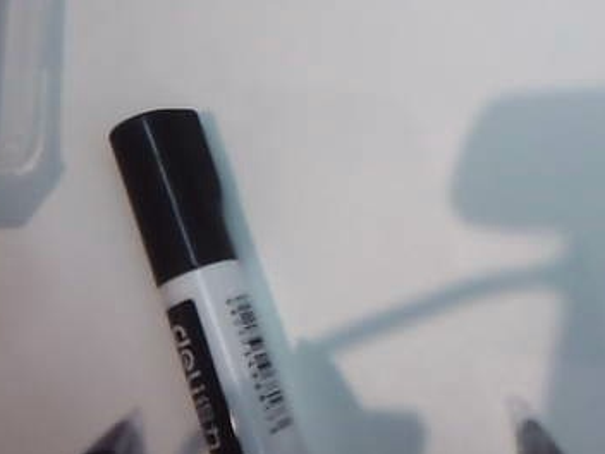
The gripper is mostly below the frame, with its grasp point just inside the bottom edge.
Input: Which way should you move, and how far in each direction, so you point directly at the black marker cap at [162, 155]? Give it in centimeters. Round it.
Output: 4 centimeters left, 0 centimeters up
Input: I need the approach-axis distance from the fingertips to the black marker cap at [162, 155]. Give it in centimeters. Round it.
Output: 6 centimeters
